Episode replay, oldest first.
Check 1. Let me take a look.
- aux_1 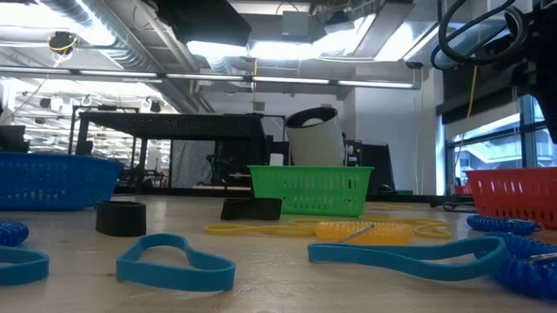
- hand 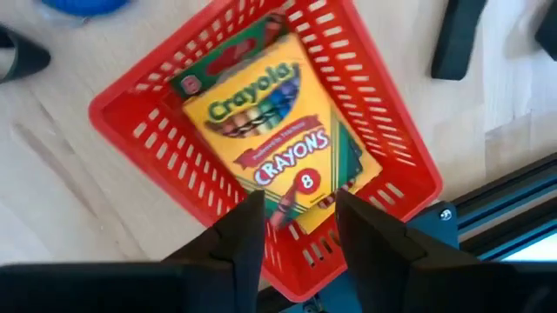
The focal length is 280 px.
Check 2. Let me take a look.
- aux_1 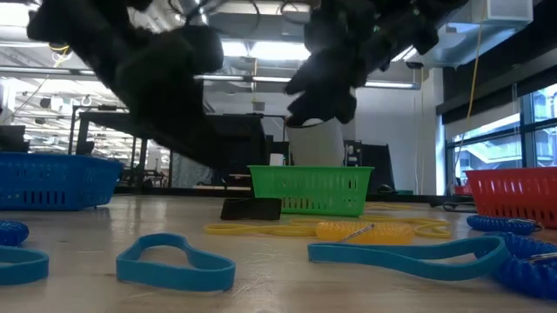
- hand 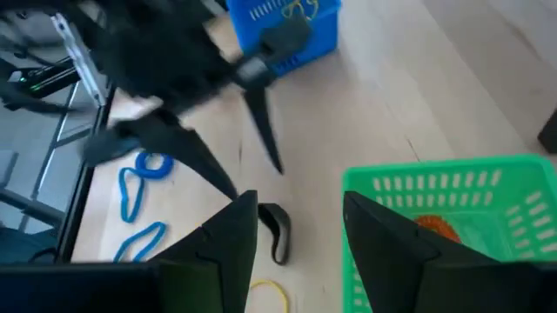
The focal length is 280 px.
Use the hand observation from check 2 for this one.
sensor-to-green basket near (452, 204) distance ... 20 cm
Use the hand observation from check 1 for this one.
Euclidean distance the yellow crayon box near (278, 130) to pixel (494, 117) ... 19 cm
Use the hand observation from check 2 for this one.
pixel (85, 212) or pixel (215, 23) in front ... pixel (85, 212)
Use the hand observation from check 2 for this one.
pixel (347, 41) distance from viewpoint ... 33 cm
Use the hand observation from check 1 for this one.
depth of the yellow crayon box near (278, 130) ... 16 cm
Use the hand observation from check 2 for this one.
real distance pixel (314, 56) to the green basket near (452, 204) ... 22 cm
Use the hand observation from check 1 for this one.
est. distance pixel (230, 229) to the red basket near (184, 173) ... 7 cm
